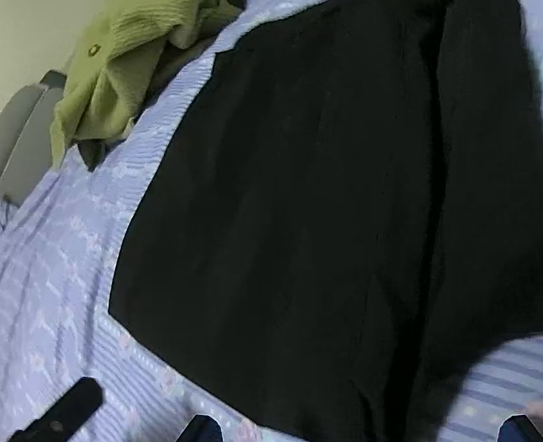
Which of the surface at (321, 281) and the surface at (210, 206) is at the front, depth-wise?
surface at (321, 281)
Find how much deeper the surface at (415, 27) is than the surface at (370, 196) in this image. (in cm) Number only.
2.5
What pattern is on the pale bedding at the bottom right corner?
Blue and white stripes
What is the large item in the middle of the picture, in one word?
Pants
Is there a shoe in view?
No, there's no shoe.
